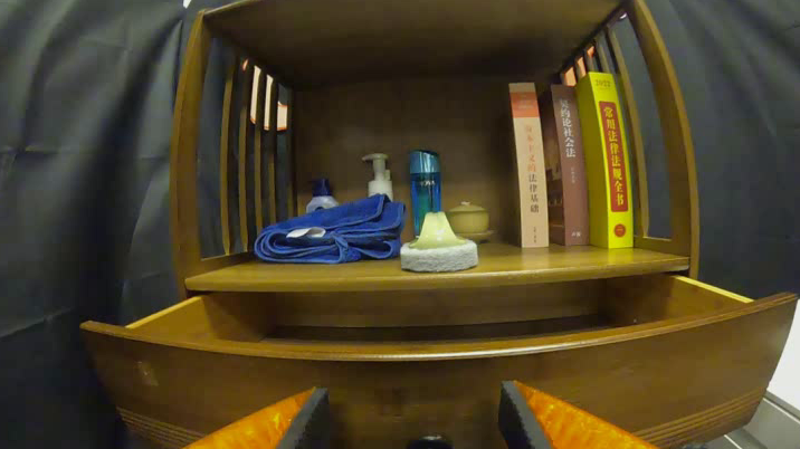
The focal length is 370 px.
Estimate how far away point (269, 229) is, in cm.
48.1
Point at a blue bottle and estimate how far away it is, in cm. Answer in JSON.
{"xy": [424, 165], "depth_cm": 61.8}
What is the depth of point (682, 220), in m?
0.31
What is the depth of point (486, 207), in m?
0.69
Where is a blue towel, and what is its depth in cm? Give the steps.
Location: (363, 225)
Edge pixels: (257, 238), (403, 224)
Apparent span = sqrt((403 - 257)^2 + (238 - 224)^2) = 147 px
Actual span ≈ 19.7 cm
Depth = focal length * actual span / apparent span = 370 * 19.7 / 147 = 49.6 cm
